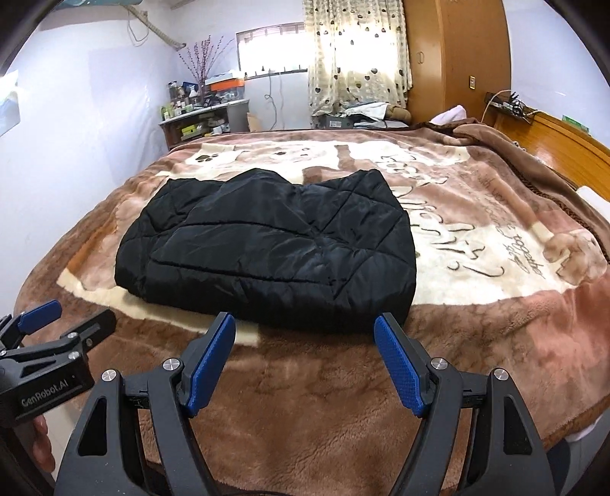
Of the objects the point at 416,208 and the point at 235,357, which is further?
the point at 416,208

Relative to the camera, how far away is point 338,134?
3.730ft

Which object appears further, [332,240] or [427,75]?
[427,75]

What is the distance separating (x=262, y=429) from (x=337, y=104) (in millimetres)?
2156

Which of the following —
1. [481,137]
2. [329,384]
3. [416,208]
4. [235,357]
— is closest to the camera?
[329,384]

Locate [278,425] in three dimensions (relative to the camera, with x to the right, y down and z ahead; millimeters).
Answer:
(-26, 177, 202)

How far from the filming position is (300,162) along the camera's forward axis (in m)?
0.81

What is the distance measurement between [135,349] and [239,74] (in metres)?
2.26

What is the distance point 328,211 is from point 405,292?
0.17 m

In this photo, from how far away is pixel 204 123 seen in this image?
1744 mm

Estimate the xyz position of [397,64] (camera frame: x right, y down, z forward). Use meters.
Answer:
(0.762, -1.574, 1.342)

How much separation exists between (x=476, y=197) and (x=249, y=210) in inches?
24.42

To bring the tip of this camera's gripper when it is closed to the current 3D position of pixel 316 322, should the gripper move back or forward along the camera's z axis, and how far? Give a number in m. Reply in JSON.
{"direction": "forward", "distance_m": 0.153}

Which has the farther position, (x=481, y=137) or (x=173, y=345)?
(x=481, y=137)

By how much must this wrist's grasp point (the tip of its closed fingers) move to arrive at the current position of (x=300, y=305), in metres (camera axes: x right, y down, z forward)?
(-0.005, 0.020, 0.143)

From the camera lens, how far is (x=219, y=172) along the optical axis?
2.631ft

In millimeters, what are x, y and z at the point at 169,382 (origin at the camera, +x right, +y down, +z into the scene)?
(-47, 43, 64)

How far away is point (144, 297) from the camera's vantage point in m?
0.33

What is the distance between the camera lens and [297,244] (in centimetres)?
31.0

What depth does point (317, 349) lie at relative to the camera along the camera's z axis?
0.962 ft

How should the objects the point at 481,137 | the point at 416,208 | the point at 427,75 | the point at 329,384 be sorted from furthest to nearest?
1. the point at 427,75
2. the point at 481,137
3. the point at 416,208
4. the point at 329,384

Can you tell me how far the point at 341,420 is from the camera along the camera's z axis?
0.20 m

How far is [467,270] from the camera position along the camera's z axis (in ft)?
1.22

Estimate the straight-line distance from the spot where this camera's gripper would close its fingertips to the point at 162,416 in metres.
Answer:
0.09

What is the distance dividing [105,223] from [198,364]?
2.557 ft

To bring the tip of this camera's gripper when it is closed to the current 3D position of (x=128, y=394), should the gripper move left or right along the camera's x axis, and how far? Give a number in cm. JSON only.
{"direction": "left", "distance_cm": 6.6}

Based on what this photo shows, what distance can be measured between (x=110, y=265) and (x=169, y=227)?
0.834ft
